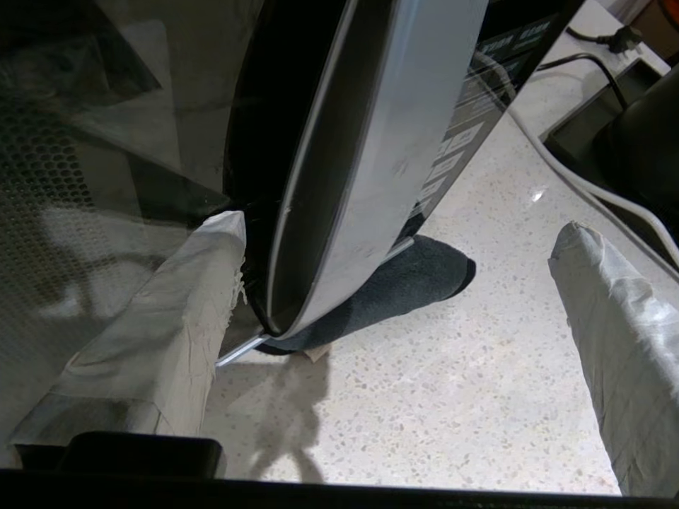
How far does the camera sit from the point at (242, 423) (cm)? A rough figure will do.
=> 26 cm
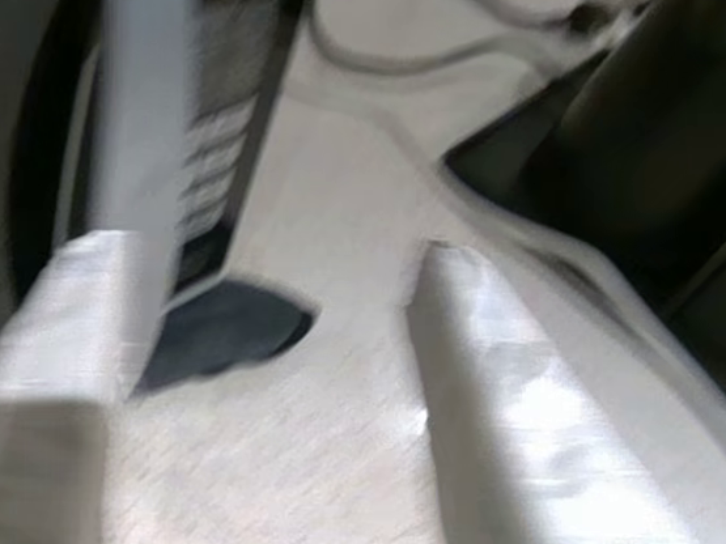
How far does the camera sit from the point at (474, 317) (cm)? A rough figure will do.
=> 11 cm
